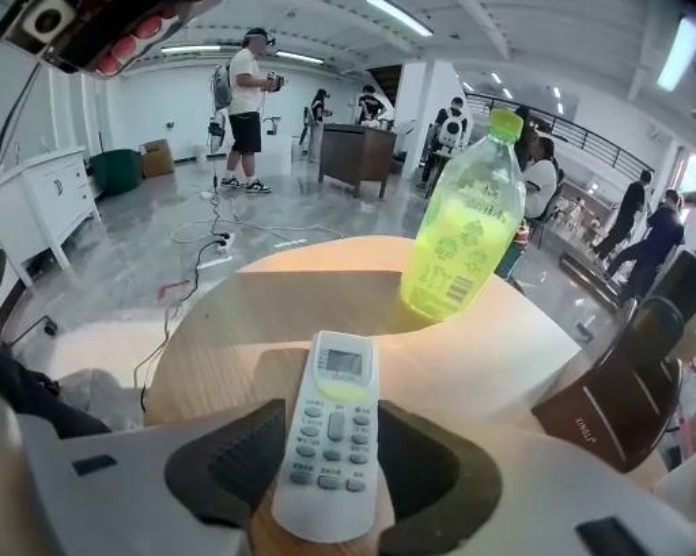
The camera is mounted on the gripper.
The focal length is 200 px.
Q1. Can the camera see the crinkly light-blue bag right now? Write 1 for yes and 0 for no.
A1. 0

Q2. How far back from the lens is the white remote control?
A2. 9.6 cm

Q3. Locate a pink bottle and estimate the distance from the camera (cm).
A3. There isn't a pink bottle in this view.

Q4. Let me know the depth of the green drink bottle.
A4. 15.5 cm

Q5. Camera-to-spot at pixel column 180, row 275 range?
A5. 82.3 cm

